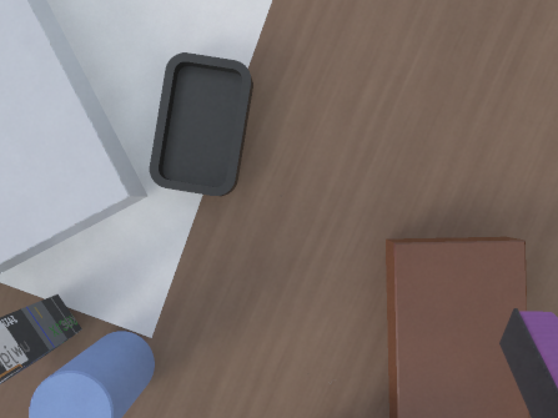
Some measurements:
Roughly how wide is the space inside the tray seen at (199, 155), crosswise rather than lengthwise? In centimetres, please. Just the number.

3.5

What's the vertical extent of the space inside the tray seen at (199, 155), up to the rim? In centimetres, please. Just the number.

0.8

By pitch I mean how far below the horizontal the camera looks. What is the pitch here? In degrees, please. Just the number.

88

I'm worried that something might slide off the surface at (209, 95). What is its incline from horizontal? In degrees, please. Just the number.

0

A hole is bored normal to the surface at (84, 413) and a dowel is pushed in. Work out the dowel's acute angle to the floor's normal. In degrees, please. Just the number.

0

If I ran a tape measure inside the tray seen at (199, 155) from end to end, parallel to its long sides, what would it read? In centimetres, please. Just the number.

6.1

